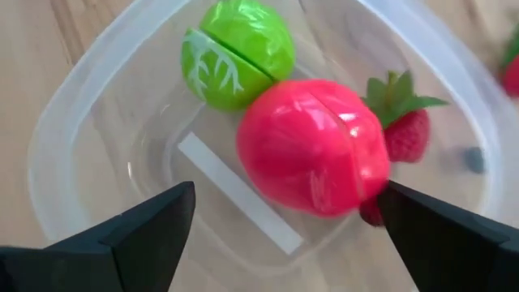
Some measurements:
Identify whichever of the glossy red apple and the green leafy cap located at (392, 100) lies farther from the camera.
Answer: The green leafy cap.
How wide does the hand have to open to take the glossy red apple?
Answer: 1.9 inches.
